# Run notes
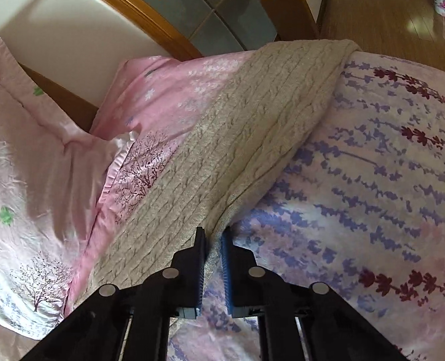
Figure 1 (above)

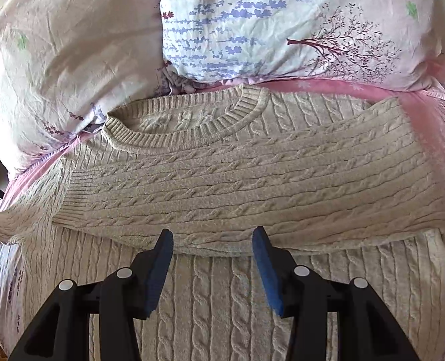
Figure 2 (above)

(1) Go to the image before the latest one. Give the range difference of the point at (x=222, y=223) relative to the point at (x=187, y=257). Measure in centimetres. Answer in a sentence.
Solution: The distance from the camera to the point at (x=222, y=223) exceeds that to the point at (x=187, y=257) by 3 cm.
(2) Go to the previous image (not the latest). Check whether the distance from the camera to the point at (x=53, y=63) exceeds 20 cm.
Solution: Yes.
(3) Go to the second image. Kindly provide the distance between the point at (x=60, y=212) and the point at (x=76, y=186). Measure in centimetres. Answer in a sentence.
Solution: The point at (x=60, y=212) and the point at (x=76, y=186) sit about 4 cm from each other.
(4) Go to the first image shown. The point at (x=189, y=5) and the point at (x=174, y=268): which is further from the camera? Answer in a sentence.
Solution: Between the point at (x=189, y=5) and the point at (x=174, y=268), the greater distance from the camera belongs to the point at (x=189, y=5).
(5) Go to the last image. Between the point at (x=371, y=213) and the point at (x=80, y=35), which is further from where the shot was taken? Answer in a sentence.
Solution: Comparing how far the point at (x=80, y=35) and the point at (x=371, y=213) are from the camera, the farther is the point at (x=80, y=35).
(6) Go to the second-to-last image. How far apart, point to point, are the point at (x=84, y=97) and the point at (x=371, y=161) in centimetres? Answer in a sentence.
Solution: Between the point at (x=84, y=97) and the point at (x=371, y=161), the distance is 47 cm.
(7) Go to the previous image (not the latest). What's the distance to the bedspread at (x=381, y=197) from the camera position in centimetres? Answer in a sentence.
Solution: Along the camera's viewing axis, the bedspread at (x=381, y=197) is 9 cm out.
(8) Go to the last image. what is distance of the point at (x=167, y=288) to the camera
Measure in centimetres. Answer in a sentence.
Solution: The range from the camera to the point at (x=167, y=288) is 14 cm.
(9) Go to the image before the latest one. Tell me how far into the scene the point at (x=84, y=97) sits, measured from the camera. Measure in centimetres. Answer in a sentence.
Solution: The distance from the camera to the point at (x=84, y=97) is 33 cm.
